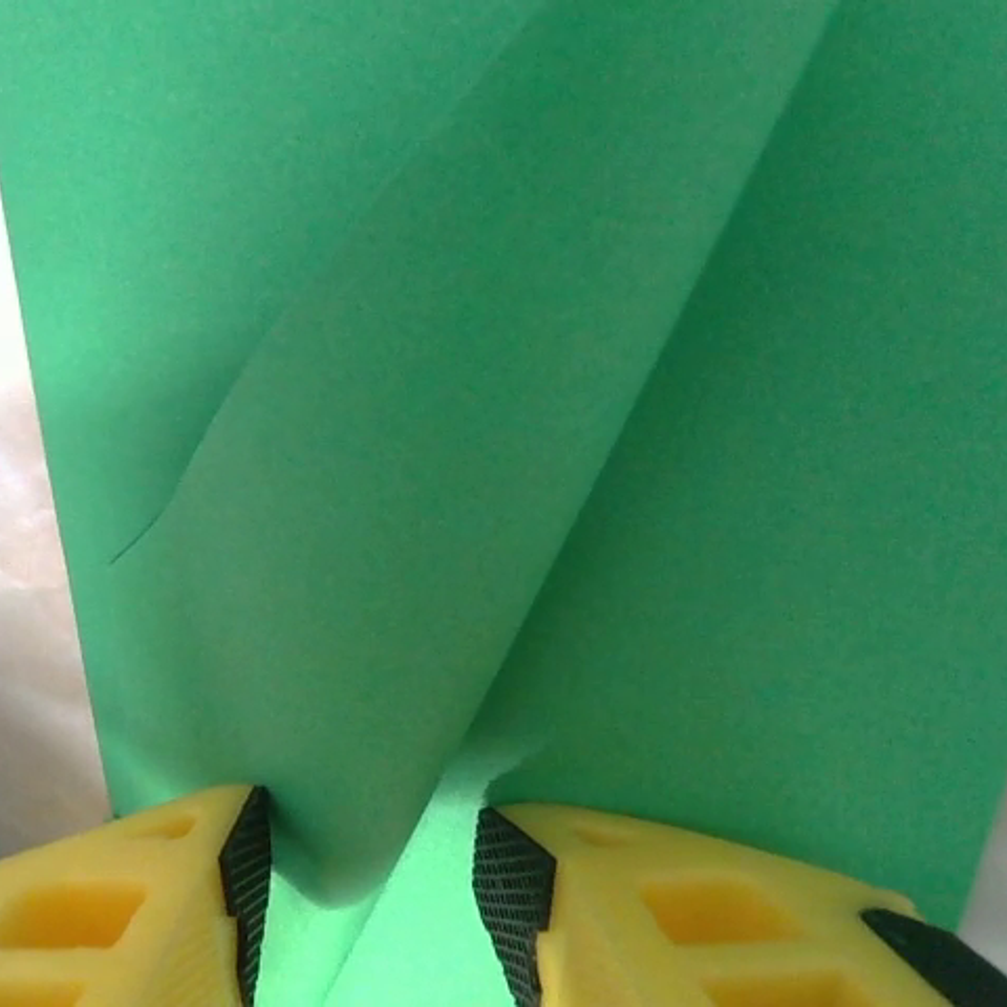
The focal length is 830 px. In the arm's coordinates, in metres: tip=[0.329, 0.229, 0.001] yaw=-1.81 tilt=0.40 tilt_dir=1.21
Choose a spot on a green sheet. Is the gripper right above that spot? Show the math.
Green sheet: pixel (548, 403)
Going straight down, the gripper lands at: (394, 824)
Gap right in the picture ≈ 0.013 m
Gap up in the picture ≈ 0.051 m
Picture right, in the arm's axes = (cos(yaw), sin(yaw)) = (cos(-1.81), sin(-1.81)) = (-0.237, -0.972)
Picture up, in the arm's axes = (-sin(yaw), cos(yaw)) = (0.972, -0.237)
Move = gap right × picture right + gap up × picture up = 0.013 × (-0.237, -0.972) + 0.051 × (0.972, -0.237) = (0.046, -0.025) m
Goal = tip + move = (0.329, 0.229) + (0.046, -0.025) = (0.375, 0.204) m
Length of the move = √(0.046² + (-0.025)²) = 0.052 m
Lined up (within 0.02 m)? 0.052 ≥ 0.02, so no
